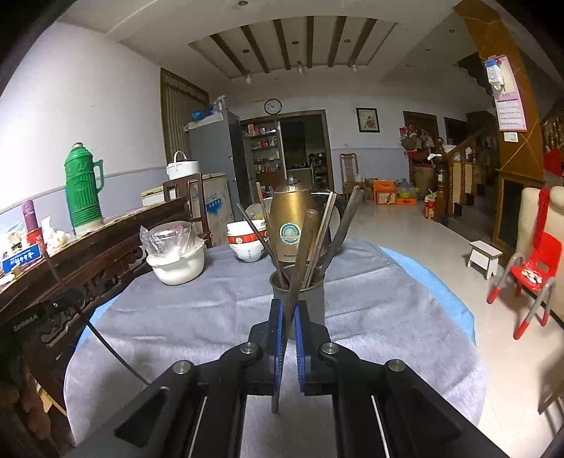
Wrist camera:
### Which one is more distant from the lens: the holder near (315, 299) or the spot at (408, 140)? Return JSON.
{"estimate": "spot at (408, 140)"}

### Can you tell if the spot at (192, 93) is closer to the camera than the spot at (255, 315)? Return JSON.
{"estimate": false}

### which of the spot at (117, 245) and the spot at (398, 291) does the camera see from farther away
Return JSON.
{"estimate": "spot at (117, 245)"}

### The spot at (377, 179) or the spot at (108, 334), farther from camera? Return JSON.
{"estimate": "spot at (377, 179)"}

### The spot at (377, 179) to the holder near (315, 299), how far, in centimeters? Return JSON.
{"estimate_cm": 464.4}

